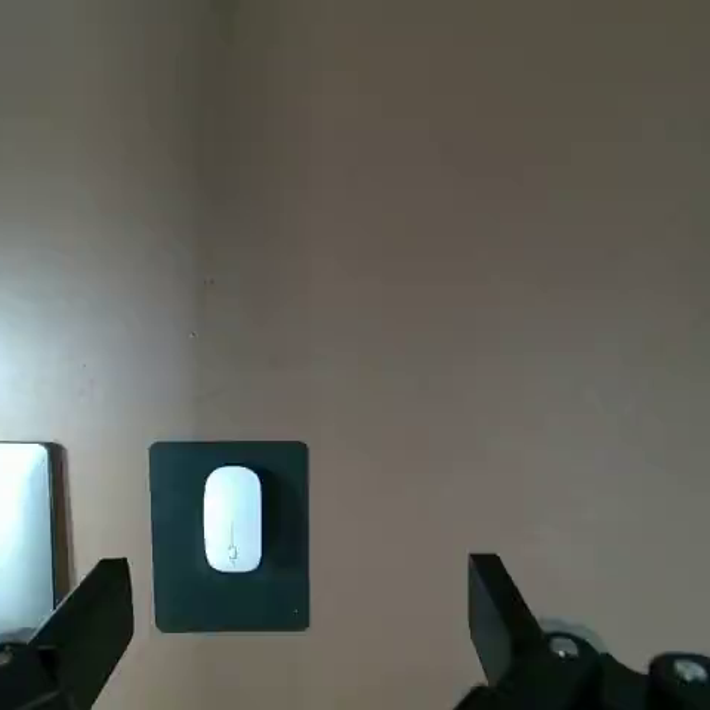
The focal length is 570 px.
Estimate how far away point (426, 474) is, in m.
0.59
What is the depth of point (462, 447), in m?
0.59
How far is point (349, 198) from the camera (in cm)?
56.3
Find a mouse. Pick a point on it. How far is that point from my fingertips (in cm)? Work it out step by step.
Where the fingertips would meet: pixel (304, 558), depth: about 15.6 cm
Mouse: pixel (232, 516), depth: about 56.5 cm
Forward = object depth - fingertip depth = 56.5 - 15.6 = 40.9 cm
Right of the fingertips: about -9.3 cm
Down from the fingertips: about 10.3 cm
Straight-line distance = sqrt(forward^2 + right^2 + down^2) = sqrt(40.9^2 + (-9.3)^2 + 10.3^2) = 43.2 cm
